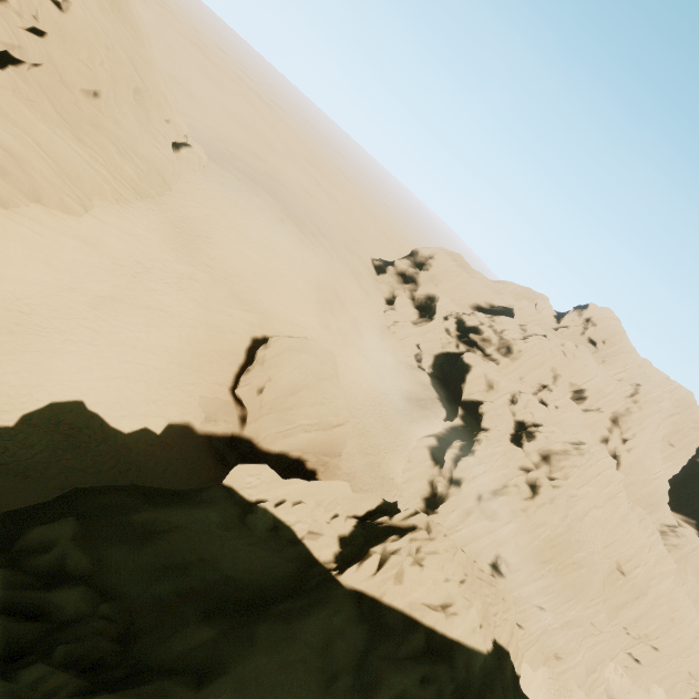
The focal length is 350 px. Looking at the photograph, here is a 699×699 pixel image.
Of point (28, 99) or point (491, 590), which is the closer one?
point (491, 590)

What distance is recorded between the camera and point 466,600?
1249 cm

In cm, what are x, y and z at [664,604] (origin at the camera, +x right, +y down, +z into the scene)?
(3505, 2836, 3955)

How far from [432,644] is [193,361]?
1990 cm

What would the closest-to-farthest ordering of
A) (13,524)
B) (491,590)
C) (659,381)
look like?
(13,524) → (491,590) → (659,381)

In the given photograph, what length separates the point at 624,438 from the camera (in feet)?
166

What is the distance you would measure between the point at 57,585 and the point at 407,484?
2977cm

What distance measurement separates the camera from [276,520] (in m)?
13.0

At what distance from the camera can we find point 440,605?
12066 millimetres

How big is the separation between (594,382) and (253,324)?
160ft

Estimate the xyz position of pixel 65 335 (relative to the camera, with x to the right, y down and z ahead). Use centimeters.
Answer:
(-1500, -77, 1868)

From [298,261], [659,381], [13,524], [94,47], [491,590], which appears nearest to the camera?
[13,524]

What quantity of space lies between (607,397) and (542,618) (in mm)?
34684

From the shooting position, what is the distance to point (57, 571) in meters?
7.50

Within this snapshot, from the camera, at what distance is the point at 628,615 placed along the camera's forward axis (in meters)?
36.8

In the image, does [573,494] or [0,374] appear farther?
[573,494]

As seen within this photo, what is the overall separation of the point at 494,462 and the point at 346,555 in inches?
1060

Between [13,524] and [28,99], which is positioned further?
[28,99]

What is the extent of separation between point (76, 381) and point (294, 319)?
1875cm

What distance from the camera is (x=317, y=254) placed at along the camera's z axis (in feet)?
158

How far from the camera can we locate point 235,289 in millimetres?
29444

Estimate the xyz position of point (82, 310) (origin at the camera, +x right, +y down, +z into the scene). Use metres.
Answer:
(-14.98, -2.19, 19.83)

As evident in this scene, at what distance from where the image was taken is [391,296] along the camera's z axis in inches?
2978
